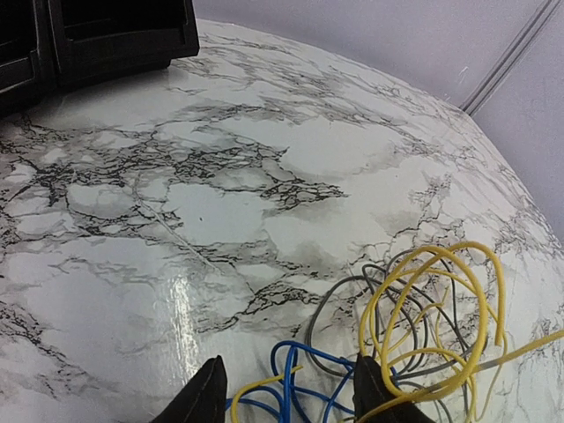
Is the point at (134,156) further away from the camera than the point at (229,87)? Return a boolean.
false
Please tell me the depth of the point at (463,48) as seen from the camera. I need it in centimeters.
50.9 centimeters
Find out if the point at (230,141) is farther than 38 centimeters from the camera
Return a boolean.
false
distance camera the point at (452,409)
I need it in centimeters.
13.9 centimeters
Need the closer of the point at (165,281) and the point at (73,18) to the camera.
the point at (165,281)
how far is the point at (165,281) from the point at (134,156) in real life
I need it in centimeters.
8.4 centimeters
